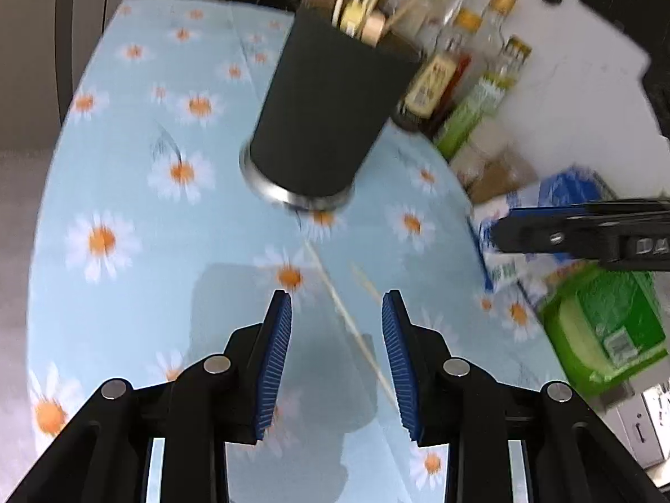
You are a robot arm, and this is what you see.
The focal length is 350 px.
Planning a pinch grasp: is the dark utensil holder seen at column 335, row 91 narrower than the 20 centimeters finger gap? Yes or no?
Yes.
